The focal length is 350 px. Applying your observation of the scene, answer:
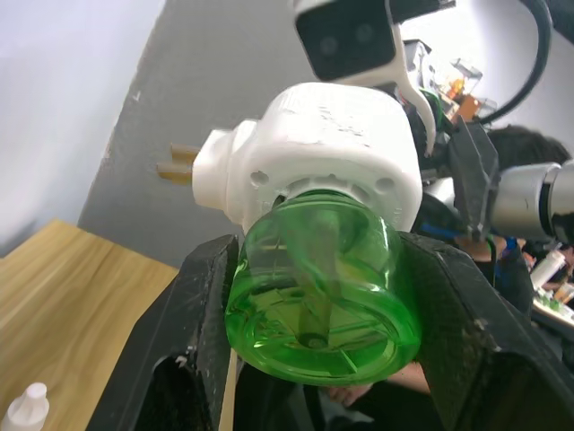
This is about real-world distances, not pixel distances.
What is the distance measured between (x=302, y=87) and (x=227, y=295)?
0.078 metres

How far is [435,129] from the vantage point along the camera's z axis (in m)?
0.180

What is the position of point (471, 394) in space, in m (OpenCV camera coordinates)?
(0.032, 0.031, 0.062)

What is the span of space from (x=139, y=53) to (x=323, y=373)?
0.691 meters

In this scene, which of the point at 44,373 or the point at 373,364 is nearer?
the point at 373,364

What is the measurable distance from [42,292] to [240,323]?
39.0 cm

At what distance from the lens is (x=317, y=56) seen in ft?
0.541

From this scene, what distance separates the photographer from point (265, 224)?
0.292 feet

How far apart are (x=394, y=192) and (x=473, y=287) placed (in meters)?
0.039

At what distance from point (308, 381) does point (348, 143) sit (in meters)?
0.060

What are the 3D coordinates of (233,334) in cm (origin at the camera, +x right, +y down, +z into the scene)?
(-1.2, 2.6, 7.8)

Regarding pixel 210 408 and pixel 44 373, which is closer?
pixel 210 408

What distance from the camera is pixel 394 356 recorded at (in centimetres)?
7.8

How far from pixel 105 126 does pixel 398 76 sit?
0.601 m

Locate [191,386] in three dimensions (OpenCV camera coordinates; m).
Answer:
(-0.016, 0.030, 0.061)

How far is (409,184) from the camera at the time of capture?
0.097 meters

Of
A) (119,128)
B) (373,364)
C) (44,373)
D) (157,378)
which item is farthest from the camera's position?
(119,128)

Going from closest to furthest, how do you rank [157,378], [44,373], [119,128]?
[157,378] < [44,373] < [119,128]

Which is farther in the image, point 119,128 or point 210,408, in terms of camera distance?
point 119,128

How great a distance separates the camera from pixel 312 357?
0.269 ft

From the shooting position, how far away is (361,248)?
0.078m

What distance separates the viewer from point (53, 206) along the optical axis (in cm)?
56.3

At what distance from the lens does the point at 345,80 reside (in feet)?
0.559
